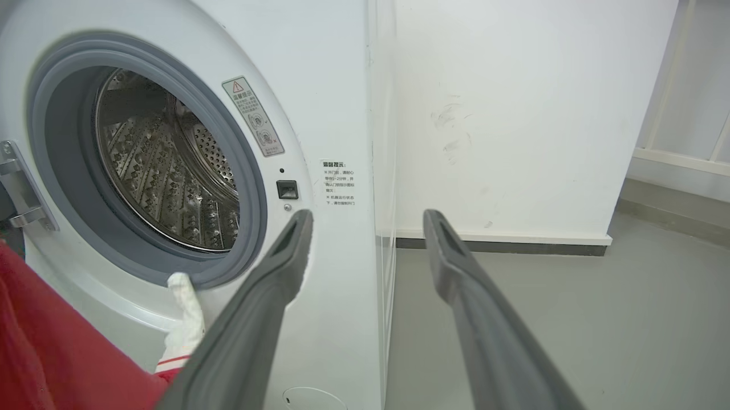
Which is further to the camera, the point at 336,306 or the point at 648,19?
the point at 648,19

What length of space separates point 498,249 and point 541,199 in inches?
8.36

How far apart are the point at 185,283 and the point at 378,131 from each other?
1.136ft

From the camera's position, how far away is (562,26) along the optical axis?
0.68 metres

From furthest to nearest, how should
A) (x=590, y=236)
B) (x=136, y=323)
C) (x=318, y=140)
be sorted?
(x=590, y=236) → (x=136, y=323) → (x=318, y=140)

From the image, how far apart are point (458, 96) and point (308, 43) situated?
0.66 m

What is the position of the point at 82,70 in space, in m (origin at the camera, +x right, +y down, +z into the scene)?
(-0.326, -0.152, 0.312)

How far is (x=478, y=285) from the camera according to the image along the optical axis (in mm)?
79

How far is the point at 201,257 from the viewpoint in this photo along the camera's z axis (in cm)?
47.1

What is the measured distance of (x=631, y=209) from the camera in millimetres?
1135

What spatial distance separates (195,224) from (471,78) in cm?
80.2

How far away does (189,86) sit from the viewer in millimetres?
284

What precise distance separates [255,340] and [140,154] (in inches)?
27.99

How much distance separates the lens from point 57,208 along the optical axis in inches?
15.88

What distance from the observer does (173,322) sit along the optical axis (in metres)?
0.46

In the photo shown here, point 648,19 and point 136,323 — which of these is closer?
point 136,323

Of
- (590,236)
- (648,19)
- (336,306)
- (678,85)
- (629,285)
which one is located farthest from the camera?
(678,85)

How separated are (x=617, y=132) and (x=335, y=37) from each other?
0.90 meters

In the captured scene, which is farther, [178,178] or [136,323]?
[178,178]

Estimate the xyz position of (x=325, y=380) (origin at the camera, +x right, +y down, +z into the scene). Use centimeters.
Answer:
(-6.1, 28.6, 44.2)

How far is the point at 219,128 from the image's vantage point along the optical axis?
298 millimetres

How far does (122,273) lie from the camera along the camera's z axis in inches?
17.27

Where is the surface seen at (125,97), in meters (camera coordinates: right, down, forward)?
(-0.418, -0.182, 0.481)
